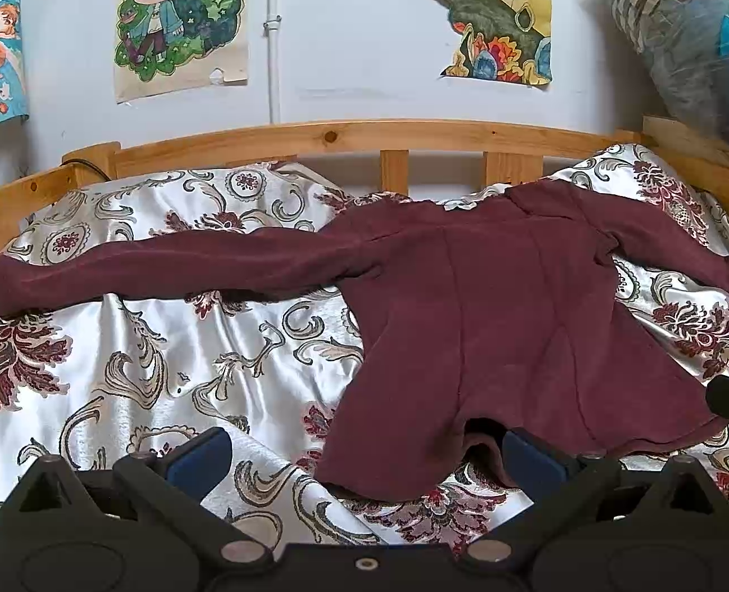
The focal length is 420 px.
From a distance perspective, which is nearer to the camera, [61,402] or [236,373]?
[61,402]

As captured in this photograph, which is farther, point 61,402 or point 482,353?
point 482,353

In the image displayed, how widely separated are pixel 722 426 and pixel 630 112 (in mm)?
788

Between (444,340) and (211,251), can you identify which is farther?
(211,251)

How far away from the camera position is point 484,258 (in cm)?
50.5

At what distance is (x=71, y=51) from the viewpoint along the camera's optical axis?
1.862 feet

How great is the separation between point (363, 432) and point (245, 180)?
0.454 meters

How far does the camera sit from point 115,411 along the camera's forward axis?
25.1cm

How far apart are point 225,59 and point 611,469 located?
0.795 meters

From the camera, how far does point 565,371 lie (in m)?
0.323

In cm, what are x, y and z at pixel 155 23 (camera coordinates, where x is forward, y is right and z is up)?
(58.6, -38.1, 51.4)

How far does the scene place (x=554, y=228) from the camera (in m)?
0.545

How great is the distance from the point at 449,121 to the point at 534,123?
0.712 feet

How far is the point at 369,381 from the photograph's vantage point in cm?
31.6

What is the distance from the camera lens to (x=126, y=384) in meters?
0.268

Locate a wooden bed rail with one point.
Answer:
(363, 136)

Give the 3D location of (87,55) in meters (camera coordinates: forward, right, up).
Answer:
(0.581, -0.528, 0.477)

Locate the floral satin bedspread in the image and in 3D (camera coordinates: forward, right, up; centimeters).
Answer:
(149, 369), at (31.7, -18.1, -5.9)

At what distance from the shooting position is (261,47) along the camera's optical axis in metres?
0.645
